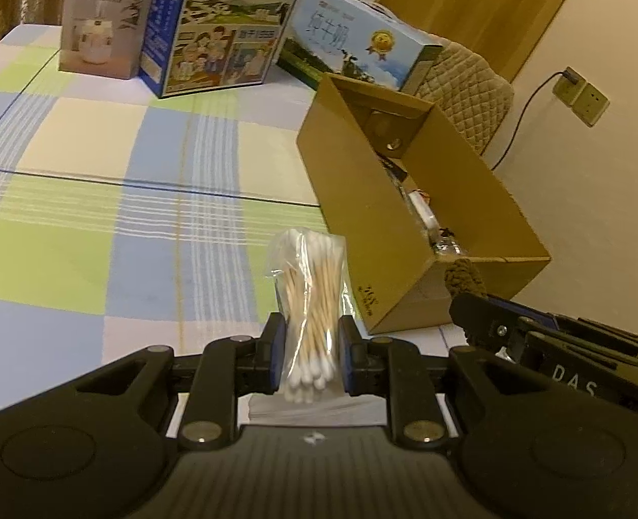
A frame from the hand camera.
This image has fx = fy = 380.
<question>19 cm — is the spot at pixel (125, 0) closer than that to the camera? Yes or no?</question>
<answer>no</answer>
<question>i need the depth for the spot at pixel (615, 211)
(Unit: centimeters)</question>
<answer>68.0</answer>
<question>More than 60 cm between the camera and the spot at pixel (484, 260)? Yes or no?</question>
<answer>no</answer>
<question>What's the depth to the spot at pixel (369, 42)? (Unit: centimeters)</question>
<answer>62.0</answer>
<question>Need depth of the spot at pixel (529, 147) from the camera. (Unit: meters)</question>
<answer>0.908</answer>
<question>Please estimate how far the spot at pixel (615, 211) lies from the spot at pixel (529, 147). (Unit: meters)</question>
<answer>0.323</answer>
